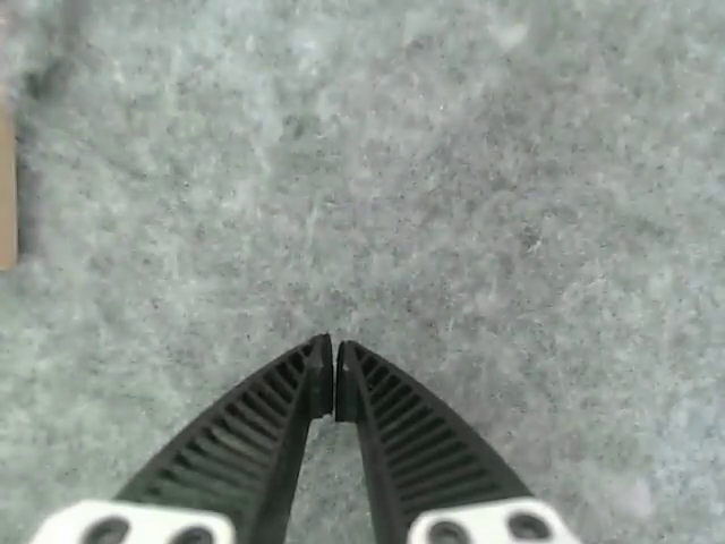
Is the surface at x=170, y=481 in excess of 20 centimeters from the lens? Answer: no
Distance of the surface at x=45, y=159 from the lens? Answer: 12.8 centimeters
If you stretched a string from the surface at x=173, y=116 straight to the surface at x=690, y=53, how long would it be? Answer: 14.9 centimeters
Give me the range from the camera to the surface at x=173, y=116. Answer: 13.3 centimeters
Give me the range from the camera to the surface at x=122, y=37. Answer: 13.3 centimeters
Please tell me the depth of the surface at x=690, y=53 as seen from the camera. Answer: 15.2 centimeters
